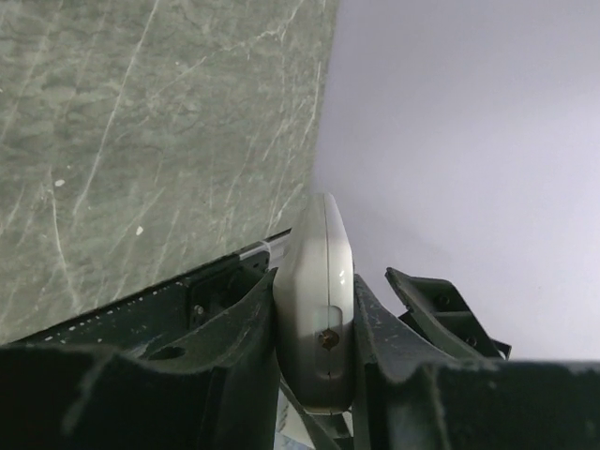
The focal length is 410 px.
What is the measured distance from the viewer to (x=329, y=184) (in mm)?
839

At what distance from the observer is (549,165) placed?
2.175 feet

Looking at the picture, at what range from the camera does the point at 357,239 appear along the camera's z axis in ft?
2.760

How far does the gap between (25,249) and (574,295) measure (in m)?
0.808

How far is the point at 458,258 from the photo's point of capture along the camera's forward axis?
0.761 metres

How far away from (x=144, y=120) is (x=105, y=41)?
80 millimetres

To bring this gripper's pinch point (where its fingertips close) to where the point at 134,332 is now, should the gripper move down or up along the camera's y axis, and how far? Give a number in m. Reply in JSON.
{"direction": "down", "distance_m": 0.105}

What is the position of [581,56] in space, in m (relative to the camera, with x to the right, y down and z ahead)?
(0.455, -0.272, 0.613)

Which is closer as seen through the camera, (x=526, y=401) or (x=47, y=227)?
(x=526, y=401)

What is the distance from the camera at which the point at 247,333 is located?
9.1cm

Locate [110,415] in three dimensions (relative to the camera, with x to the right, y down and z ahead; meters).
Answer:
(-0.017, 0.018, 0.038)

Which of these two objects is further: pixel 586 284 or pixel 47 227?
pixel 586 284

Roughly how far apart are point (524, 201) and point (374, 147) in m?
0.293

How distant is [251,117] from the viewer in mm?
584

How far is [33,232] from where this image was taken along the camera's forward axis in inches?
13.82

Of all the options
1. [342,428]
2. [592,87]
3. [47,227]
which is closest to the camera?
[342,428]

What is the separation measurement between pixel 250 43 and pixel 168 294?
34.0cm

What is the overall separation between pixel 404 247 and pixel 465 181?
0.578 ft

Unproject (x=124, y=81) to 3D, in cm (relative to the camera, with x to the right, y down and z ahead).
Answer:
(-16.1, -13.3, 38.8)

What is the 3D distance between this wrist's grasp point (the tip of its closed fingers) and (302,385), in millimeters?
51

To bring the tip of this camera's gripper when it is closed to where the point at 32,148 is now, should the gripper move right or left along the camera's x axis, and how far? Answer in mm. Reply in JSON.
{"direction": "left", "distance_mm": 215}

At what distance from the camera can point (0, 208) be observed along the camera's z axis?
323 millimetres

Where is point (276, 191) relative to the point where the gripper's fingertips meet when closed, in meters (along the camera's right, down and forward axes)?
(-0.046, -0.076, 0.557)

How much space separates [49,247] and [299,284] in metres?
0.345

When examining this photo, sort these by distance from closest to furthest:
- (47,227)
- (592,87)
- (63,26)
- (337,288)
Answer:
(337,288) < (63,26) < (47,227) < (592,87)

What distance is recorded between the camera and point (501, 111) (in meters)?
0.678
